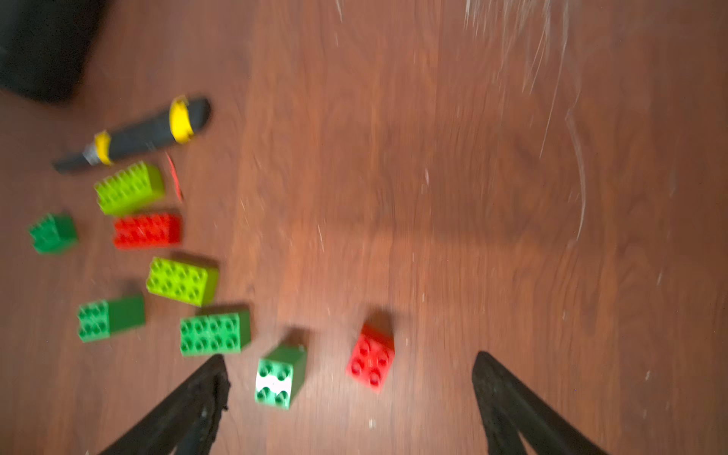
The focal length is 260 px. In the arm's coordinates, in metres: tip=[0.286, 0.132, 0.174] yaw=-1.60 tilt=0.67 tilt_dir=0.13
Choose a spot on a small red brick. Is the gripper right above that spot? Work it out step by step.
Small red brick: at (371, 360)
Where the gripper would land: (372, 312)
Gap right in the image ~ 0.000 m
Gap up in the image ~ -0.033 m
Image right, in the arm's axes = (cos(yaw), sin(yaw)) = (cos(-1.60), sin(-1.60)) = (-0.029, -1.000)
Image up, in the arm's axes = (-sin(yaw), cos(yaw)) = (1.000, -0.029)
Move = gap right * image right + gap up * image up = 0.000 * (-0.029, -1.000) + (-0.033) * (1.000, -0.029) = (-0.033, 0.001) m
Goal = tip + move = (0.286, 0.132) + (-0.033, 0.001) = (0.253, 0.133) m
Length of the move = sqrt((-0.033)**2 + 0.001**2) = 0.033 m
Lined up (within 0.02 m)? 0.033 >= 0.02, so no
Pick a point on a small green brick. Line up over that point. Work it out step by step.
Small green brick: at (281, 374)
Where the gripper would land: (372, 312)
Gap right in the image ~ -0.076 m
Gap up in the image ~ -0.045 m
Image right, in the arm's axes = (cos(yaw), sin(yaw)) = (cos(-1.60), sin(-1.60)) = (-0.029, -1.000)
Image up, in the arm's axes = (-sin(yaw), cos(yaw)) = (1.000, -0.029)
Move = gap right * image right + gap up * image up = -0.076 * (-0.029, -1.000) + (-0.045) * (1.000, -0.029) = (-0.043, 0.077) m
Goal = tip + move = (0.286, 0.132) + (-0.043, 0.077) = (0.243, 0.209) m
Length of the move = sqrt((-0.043)**2 + 0.077**2) = 0.088 m
Lined up to begin with (within 0.02 m)? 0.088 >= 0.02, so no
